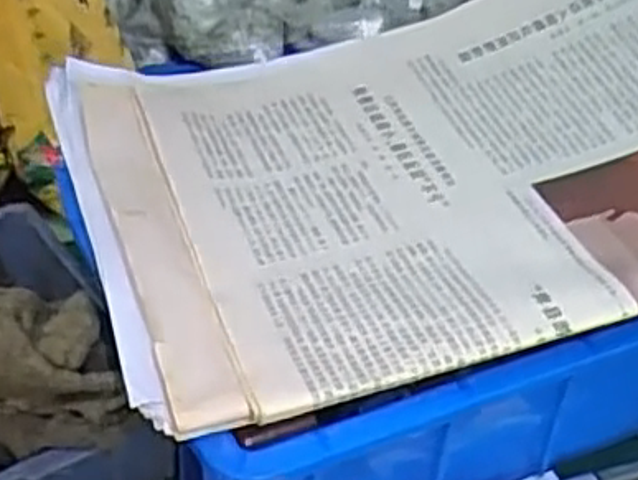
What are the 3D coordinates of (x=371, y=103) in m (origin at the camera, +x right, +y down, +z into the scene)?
(0.023, -0.060, 0.435)

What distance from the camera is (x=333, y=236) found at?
0.373m

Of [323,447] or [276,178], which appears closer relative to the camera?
[323,447]

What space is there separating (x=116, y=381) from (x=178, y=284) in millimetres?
43

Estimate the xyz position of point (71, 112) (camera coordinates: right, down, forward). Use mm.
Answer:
(-113, -58, 450)

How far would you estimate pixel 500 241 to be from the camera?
368mm

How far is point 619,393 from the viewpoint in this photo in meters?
0.392

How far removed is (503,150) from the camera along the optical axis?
0.404 m

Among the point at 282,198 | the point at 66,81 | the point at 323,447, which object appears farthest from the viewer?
the point at 66,81

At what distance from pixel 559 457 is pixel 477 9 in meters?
0.208

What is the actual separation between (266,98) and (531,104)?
118 millimetres

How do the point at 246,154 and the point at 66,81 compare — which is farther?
the point at 66,81

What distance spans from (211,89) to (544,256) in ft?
0.590

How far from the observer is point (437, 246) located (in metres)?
0.367

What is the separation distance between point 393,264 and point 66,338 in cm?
12.1

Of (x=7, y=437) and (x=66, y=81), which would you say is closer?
(x=7, y=437)

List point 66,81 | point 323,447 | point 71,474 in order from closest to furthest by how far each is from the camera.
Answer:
point 323,447 < point 71,474 < point 66,81

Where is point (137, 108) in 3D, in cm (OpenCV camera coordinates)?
(-7.9, -5.7, 42.8)

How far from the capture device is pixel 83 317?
1.157 ft

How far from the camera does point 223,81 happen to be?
0.461m

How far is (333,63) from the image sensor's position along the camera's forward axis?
464mm

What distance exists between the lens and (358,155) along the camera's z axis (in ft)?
1.346

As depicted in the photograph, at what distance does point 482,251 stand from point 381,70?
12.4 cm
